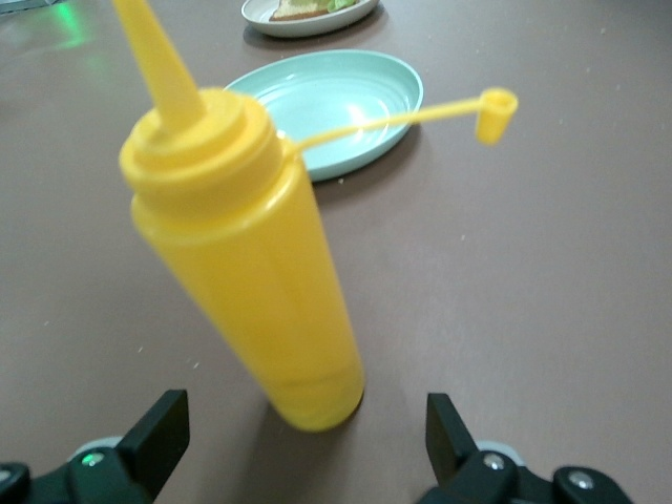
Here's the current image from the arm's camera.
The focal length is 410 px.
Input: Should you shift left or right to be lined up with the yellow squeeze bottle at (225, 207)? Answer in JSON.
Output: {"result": "left"}
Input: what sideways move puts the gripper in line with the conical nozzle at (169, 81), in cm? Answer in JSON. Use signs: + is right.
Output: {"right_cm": -2.5}
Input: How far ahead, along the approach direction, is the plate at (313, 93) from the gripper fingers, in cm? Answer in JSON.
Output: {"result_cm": 25.9}
